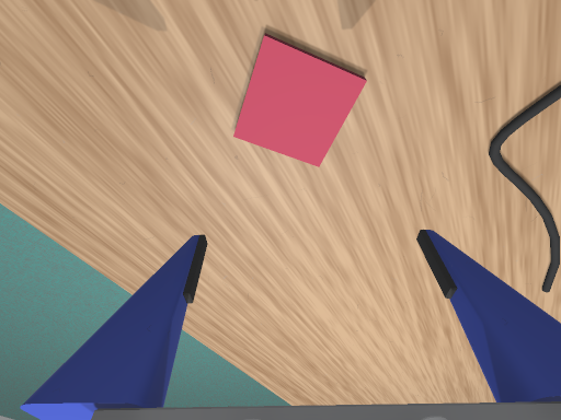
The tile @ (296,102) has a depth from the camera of 184 millimeters.
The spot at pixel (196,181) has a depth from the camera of 234 millimeters.
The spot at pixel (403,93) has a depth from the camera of 186 millimeters.
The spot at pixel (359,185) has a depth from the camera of 232 millimeters.
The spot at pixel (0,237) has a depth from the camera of 1350 millimeters.
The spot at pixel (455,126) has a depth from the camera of 199 millimeters.
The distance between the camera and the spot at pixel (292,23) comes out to 163 millimeters.
